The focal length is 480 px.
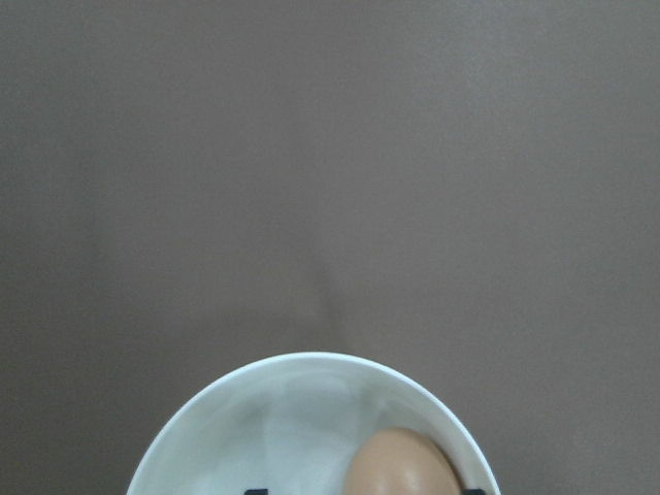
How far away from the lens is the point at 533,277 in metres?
0.203

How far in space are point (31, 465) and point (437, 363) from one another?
0.549 feet

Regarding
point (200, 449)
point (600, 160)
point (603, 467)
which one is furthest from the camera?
point (600, 160)

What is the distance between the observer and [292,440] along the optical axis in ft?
0.605

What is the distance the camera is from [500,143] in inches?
8.35

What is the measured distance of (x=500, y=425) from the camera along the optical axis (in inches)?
7.61

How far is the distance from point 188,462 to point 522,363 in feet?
0.441

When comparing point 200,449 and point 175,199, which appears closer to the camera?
point 200,449

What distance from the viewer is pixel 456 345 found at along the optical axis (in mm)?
198

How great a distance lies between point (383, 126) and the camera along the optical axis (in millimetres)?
213

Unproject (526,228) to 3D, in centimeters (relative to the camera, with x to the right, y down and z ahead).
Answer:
(8.4, -0.9, 20.6)

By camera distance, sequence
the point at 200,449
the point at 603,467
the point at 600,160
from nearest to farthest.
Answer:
the point at 200,449
the point at 603,467
the point at 600,160

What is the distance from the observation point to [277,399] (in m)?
0.182

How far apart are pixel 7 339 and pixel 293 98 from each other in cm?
15.8

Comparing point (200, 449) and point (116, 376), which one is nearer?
point (200, 449)

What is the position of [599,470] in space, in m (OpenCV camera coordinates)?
(0.108, 0.088, 0.191)

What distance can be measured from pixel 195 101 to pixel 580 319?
19.1 cm

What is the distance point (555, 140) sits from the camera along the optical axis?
0.697 feet

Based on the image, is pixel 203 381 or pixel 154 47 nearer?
pixel 203 381

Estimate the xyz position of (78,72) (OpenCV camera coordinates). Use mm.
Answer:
(-114, -80, 216)

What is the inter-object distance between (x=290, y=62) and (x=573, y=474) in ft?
0.692

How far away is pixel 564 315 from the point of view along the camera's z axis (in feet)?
0.658

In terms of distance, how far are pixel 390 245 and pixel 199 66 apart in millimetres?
118
